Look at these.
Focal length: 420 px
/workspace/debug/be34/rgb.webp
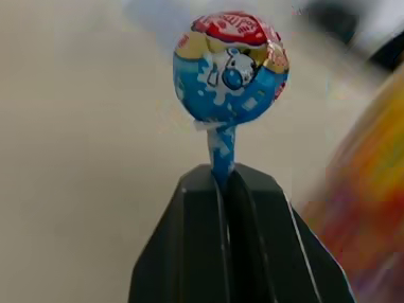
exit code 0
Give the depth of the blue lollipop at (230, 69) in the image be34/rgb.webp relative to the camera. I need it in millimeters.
89 mm
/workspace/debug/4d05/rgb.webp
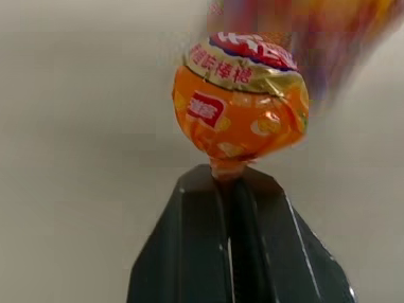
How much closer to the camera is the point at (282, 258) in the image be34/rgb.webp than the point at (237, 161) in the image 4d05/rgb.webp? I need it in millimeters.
20 mm
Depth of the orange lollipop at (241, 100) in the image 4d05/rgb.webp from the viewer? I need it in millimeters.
80 mm
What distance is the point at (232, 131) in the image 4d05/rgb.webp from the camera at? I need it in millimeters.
80 mm
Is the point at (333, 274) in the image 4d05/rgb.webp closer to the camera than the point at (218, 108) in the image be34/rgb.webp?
Yes
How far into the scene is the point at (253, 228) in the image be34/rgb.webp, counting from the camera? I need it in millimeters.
71 mm
